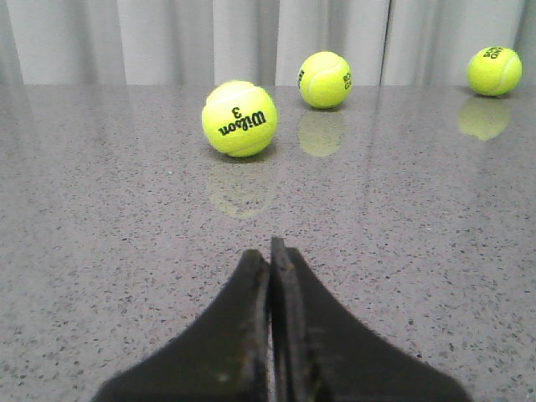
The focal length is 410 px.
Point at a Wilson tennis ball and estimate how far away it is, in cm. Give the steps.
Location: (239, 115)
Edge pixels: (205, 106), (275, 131)
Span in pixels = sqrt((275 - 205)^2 + (131 - 106)^2) = 74 px
Actual span: about 6.8 cm
Distance = focal length * actual span / span in pixels = 410 * 6.8 / 74 = 37.7 cm
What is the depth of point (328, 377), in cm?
6.1
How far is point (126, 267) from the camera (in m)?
0.246
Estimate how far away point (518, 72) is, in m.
0.556
